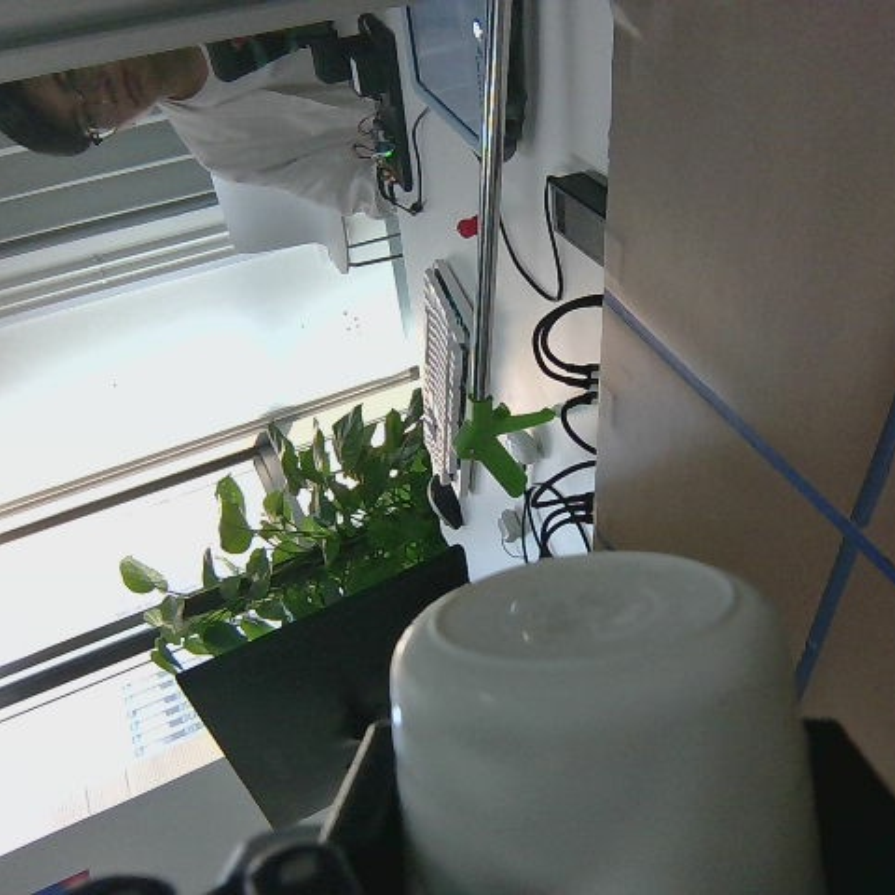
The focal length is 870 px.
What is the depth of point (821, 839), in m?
0.130
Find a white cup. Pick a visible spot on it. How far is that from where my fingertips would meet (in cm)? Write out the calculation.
Where the fingertips would meet: at (602, 759), depth ≈ 16.0 cm
White cup: at (599, 737), depth ≈ 10.4 cm
Ahead = object depth - fingertip depth = 10.4 - 16.0 = -5.6 cm
Right of the fingertips ≈ -0.5 cm
Down from the fingertips ≈ -2.3 cm
Distance = √(ahead² + right² + down²) = √((-5.6)² + (-0.5)² + (-2.3)²) = 6.1 cm
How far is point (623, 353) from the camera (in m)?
0.583
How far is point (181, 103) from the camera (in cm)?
138.6
